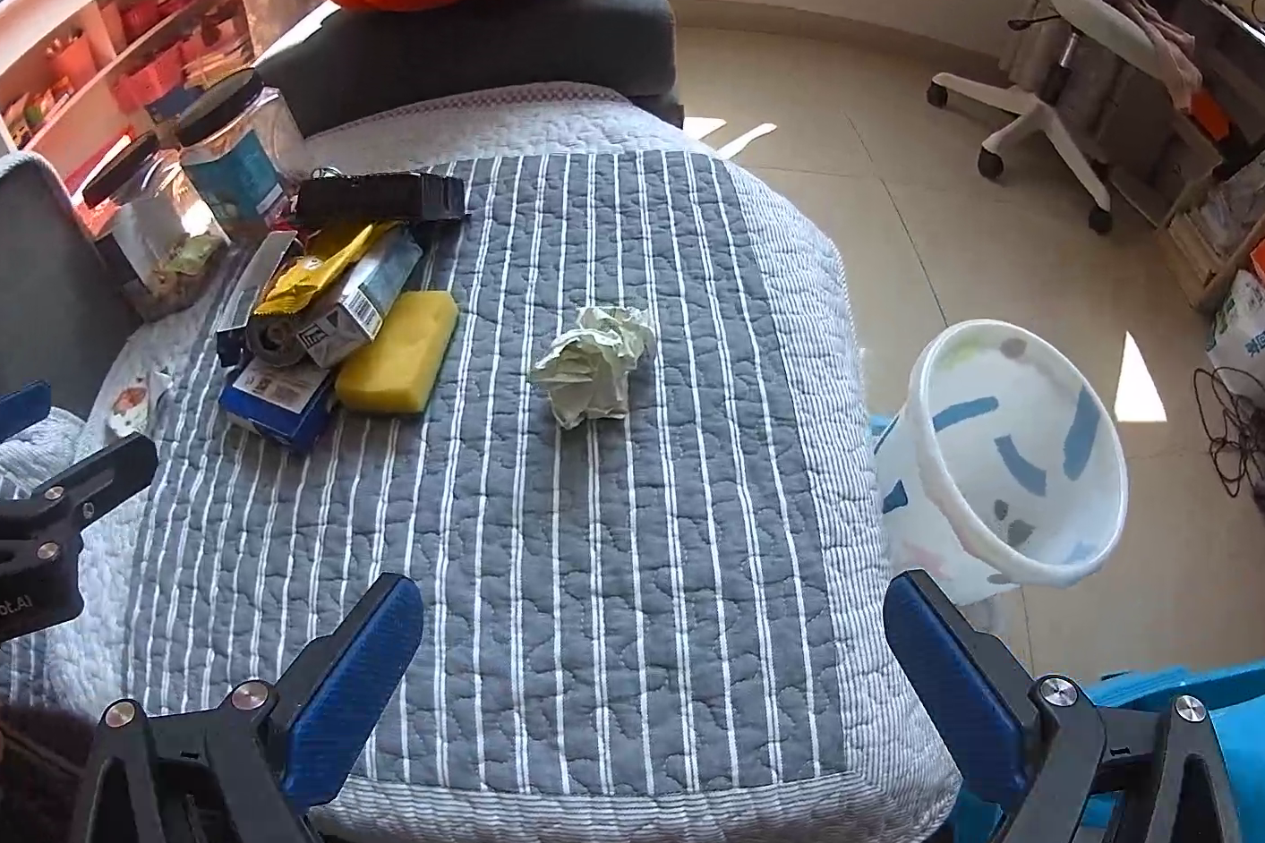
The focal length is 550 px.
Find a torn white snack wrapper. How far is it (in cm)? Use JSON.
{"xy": [585, 369], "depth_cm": 29.4}
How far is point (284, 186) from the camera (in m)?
0.39
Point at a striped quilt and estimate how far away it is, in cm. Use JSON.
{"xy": [654, 676], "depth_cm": 25.9}
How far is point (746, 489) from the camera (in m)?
0.31
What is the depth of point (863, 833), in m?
0.24
